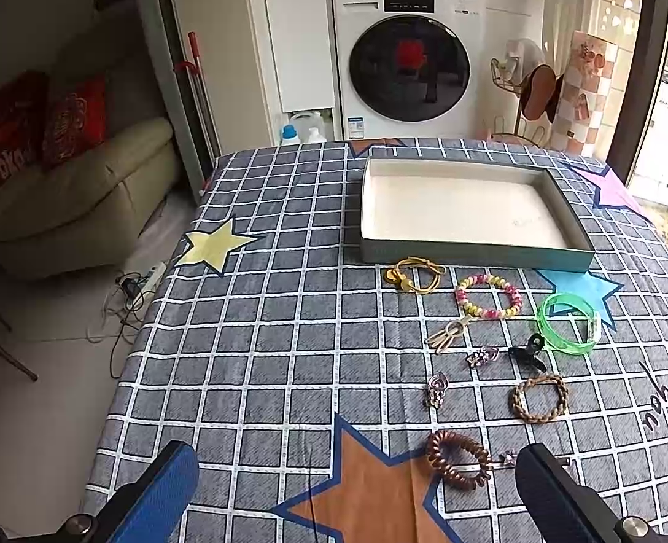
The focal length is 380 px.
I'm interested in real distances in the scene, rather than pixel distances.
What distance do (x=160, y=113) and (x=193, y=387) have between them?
1.375 metres

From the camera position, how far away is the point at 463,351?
34.2 cm

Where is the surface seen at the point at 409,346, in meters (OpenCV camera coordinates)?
(0.072, 0.071, 0.353)

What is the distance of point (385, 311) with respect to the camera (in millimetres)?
388

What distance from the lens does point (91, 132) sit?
1.329m

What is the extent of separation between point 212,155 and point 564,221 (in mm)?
1241

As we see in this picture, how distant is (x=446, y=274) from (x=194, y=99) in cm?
120.2

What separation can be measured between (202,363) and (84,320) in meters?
1.180

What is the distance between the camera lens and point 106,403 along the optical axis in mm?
964

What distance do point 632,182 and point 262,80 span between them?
1.452m

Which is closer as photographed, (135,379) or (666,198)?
(135,379)

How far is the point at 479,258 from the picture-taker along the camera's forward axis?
416 mm

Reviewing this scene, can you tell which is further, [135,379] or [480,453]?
[135,379]

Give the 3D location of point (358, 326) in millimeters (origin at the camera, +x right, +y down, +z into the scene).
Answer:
(24, 55, 377)

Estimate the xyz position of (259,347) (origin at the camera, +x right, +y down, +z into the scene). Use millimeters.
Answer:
(-76, 75, 371)

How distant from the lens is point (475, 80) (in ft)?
4.591

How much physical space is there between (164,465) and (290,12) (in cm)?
164.9

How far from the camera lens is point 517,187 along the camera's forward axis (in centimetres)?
54.6

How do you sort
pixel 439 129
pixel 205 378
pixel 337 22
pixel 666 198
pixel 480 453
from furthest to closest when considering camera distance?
pixel 666 198 > pixel 439 129 > pixel 337 22 > pixel 205 378 > pixel 480 453

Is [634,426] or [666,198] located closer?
[634,426]

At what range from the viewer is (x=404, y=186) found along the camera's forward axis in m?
0.556

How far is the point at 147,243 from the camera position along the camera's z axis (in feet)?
4.854

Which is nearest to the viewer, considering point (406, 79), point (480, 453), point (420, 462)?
point (480, 453)
